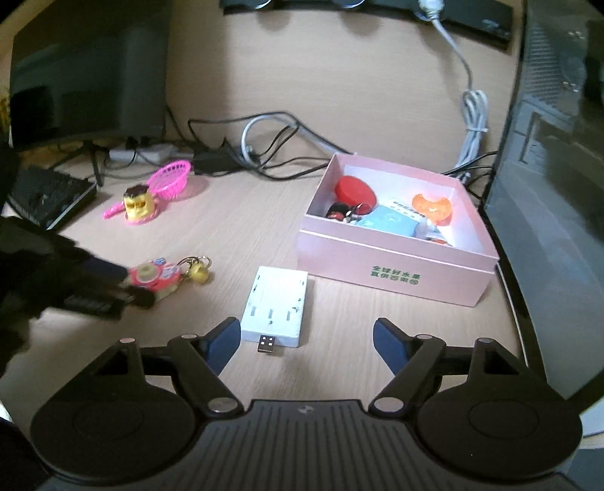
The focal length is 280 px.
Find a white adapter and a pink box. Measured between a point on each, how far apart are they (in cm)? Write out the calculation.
White adapter: pixel (277, 306), depth ~ 24.0 cm
Pink box: pixel (396, 264), depth ~ 25.5 cm
Offset in the image plane ~ 11.5 cm
Depth offset = 25.5 - 24.0 = 1.5 cm
Straight-line distance = sqrt(offset in the image plane**2 + depth offset**2) = sqrt(11.5**2 + 1.5**2) = 11.6 cm
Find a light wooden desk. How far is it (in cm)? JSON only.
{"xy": [377, 94], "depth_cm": 40.2}
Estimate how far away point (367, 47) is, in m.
0.357
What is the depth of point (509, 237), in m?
0.279
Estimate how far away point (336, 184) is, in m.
0.389
